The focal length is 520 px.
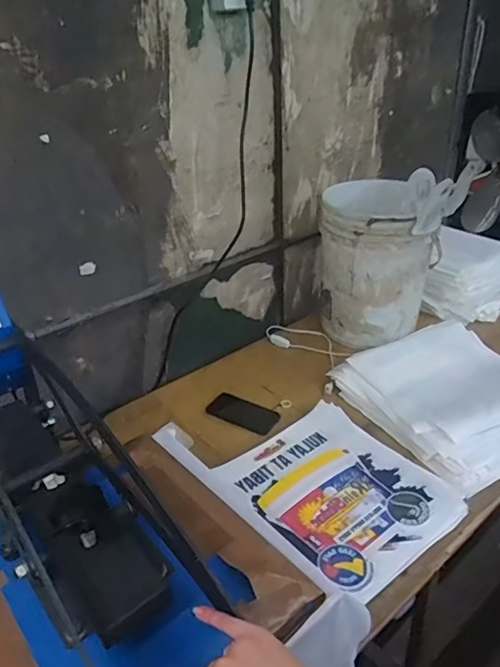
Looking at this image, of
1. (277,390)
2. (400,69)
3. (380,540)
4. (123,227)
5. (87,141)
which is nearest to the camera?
(380,540)

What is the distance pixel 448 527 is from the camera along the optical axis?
903 millimetres

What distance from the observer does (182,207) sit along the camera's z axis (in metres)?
1.21

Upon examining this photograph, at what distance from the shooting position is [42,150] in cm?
96.6

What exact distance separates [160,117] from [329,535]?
0.88 m

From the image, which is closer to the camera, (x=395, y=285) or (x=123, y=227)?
(x=123, y=227)

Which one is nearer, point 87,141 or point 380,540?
point 380,540

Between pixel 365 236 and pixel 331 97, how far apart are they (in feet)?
1.30

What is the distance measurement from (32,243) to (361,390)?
0.78 metres

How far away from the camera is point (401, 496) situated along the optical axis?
0.95m

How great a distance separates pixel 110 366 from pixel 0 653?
0.74 metres

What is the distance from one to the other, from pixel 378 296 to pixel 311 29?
645mm

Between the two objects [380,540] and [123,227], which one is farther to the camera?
[123,227]

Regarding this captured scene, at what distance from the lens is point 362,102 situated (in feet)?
4.72

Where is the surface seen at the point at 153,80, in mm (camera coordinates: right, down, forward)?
(-192, -501, 1046)

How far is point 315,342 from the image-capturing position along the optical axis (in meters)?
1.48

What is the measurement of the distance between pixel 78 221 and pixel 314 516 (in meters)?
0.73

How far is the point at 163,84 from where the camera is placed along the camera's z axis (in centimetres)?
106.4

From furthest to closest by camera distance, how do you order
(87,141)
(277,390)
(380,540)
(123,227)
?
(277,390)
(123,227)
(87,141)
(380,540)

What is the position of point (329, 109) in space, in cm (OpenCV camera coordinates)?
(20.6, -58.0, 137.2)

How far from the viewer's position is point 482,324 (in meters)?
1.57

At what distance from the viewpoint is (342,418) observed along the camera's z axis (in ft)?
3.73

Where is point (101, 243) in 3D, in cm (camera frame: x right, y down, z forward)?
(-31.3, -18.9, 110.8)
